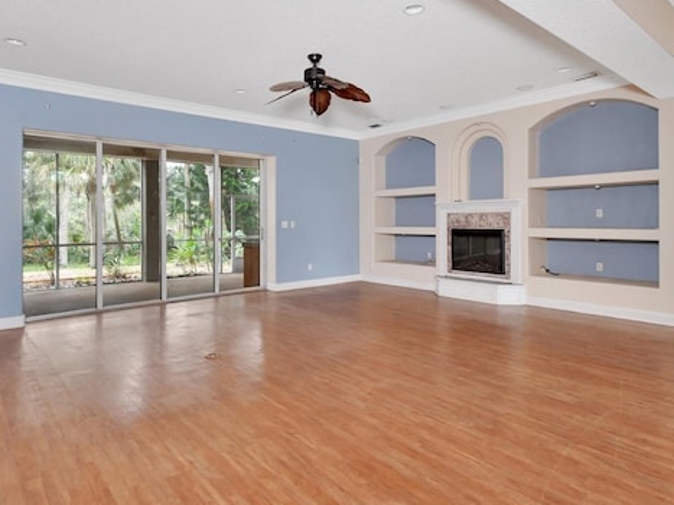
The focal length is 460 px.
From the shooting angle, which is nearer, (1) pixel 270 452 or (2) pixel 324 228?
(1) pixel 270 452

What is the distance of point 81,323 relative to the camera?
18.1 ft

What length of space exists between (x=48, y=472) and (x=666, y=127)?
670 centimetres

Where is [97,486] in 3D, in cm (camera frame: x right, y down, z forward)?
(-113, 110, 215)

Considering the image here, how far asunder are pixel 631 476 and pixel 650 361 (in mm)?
2263

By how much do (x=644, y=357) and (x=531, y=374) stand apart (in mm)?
1298

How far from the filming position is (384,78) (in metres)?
5.64

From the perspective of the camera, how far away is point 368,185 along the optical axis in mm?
9108

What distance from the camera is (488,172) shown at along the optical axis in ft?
24.8

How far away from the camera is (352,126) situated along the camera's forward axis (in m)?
8.47

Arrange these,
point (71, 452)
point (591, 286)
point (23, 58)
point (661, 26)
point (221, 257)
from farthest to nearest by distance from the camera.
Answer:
point (221, 257) → point (591, 286) → point (23, 58) → point (661, 26) → point (71, 452)

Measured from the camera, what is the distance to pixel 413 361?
4.10 m

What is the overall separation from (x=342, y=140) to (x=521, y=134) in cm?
344

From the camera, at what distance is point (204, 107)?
6908 mm

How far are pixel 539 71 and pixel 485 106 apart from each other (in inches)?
63.1

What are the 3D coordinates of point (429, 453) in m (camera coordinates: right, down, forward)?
(0.50, 1.08, 2.50)

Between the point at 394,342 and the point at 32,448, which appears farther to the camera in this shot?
the point at 394,342

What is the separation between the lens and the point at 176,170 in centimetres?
701

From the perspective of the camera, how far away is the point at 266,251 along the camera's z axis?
8.12 metres

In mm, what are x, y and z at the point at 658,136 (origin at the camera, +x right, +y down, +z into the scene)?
(3874, -1403, 5603)

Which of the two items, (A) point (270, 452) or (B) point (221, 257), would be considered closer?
(A) point (270, 452)

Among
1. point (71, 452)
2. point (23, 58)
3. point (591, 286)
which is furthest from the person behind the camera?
point (591, 286)

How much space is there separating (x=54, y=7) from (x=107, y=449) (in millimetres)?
3448
